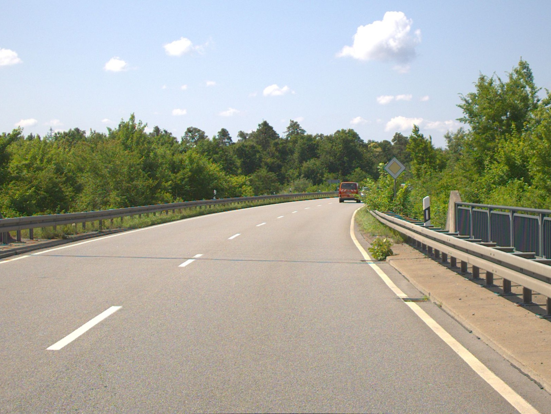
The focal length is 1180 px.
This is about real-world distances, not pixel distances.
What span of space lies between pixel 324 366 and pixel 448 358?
1.27m

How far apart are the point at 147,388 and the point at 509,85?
39764mm

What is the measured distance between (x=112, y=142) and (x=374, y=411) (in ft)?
200

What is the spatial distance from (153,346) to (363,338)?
7.00ft

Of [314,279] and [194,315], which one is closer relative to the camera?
[194,315]

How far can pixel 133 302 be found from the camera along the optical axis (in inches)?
612

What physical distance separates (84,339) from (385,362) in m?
3.15

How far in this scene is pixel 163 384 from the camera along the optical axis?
363 inches

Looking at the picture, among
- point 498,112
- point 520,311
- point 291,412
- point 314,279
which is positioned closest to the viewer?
point 291,412

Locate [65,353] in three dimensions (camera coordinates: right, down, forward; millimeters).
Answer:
(-1919, 1325, 10784)

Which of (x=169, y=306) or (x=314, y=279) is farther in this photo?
(x=314, y=279)

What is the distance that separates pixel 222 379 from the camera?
947 centimetres

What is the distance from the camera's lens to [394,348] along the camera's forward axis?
1132cm

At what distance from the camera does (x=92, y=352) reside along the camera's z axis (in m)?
10.8

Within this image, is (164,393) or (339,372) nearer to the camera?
(164,393)

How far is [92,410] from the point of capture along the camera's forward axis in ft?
26.6

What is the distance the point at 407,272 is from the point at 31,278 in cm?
673

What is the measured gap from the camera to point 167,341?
11.7m

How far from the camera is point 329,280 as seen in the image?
64.5 feet

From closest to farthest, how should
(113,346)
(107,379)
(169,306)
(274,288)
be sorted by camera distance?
(107,379)
(113,346)
(169,306)
(274,288)

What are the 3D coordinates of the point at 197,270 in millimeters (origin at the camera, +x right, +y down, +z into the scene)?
(-1458, 1173, 22001)

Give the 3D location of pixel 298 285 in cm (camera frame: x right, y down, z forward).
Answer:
(37, 124, 1889)

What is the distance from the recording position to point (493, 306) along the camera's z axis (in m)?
14.5
